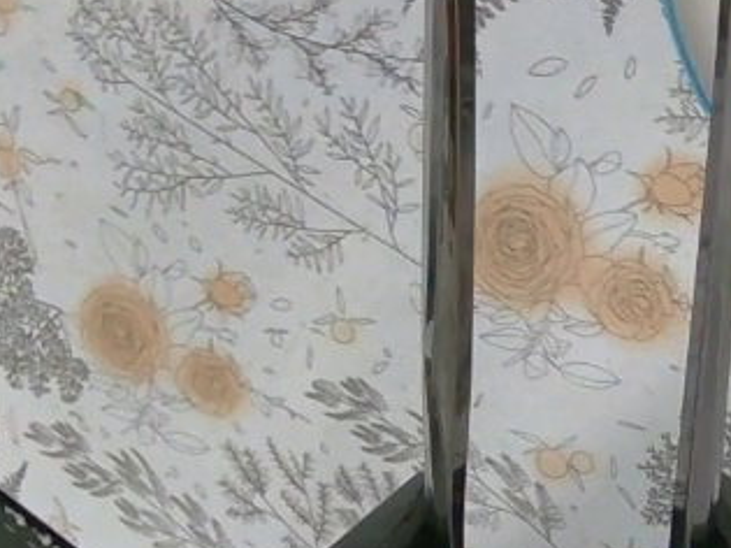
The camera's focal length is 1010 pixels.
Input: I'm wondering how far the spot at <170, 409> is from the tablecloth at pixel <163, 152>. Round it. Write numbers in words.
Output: ten centimetres
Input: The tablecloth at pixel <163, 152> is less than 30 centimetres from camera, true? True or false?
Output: false
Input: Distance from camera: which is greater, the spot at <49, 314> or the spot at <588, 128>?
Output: the spot at <49, 314>
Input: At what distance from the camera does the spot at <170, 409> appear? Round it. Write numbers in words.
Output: forty-two centimetres
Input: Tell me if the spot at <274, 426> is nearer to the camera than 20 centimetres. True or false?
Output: false
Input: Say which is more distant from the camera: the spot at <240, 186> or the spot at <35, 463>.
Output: the spot at <35, 463>
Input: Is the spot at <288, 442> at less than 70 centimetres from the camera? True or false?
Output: true
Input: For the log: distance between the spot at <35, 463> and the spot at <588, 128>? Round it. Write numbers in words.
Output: twenty-eight centimetres
